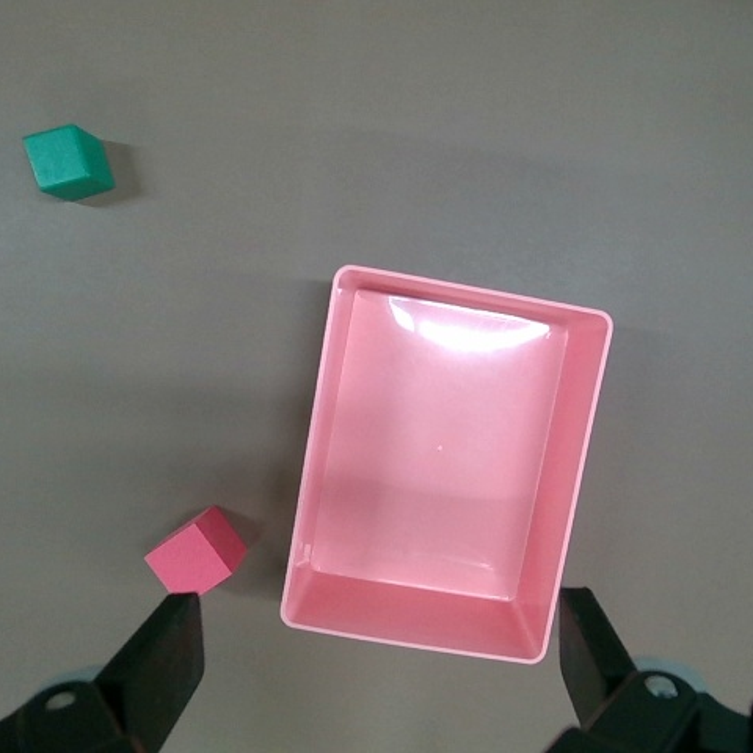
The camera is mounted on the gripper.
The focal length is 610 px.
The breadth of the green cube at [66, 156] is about 2.5 in.
